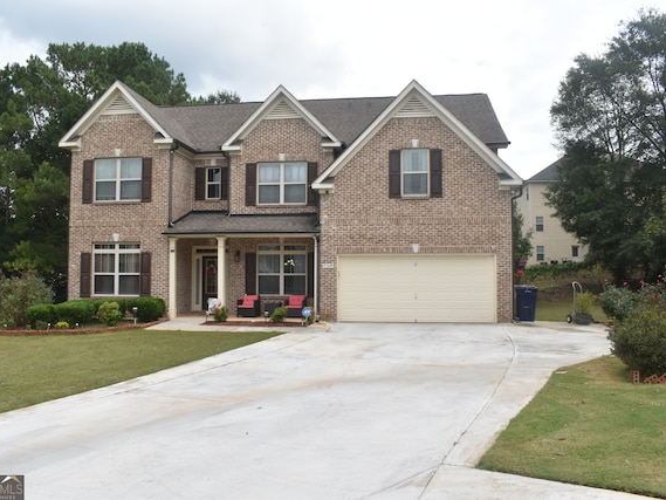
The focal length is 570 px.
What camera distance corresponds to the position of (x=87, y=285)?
67.5ft

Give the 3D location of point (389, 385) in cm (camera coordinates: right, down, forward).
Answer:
(92, 222, 940)

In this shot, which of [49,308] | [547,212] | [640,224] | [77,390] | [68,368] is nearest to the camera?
[77,390]

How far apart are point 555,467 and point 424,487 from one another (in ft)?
3.94

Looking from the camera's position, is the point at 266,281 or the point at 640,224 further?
the point at 640,224

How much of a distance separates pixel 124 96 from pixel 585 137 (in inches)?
1053

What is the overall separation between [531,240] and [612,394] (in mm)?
47063

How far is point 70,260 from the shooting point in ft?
68.7

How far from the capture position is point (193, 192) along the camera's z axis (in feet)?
72.6

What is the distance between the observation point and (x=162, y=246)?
20191 mm

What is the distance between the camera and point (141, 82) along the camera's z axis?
3215 cm

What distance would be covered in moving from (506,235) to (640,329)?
30.0 feet

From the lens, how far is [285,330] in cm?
1682

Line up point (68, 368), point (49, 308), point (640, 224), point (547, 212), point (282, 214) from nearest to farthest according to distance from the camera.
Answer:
point (68, 368) < point (49, 308) < point (282, 214) < point (640, 224) < point (547, 212)

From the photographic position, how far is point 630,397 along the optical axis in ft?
25.9

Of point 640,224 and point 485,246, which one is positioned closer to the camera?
point 485,246

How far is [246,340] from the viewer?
14.8 meters

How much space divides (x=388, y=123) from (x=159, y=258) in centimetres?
918

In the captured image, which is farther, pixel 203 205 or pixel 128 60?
pixel 128 60

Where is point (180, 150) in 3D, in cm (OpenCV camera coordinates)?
(-556, -364, 2093)

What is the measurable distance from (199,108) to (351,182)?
9657 mm

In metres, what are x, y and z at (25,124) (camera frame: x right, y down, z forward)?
(-15.45, -6.29, 28.63)

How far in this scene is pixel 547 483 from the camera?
475 centimetres
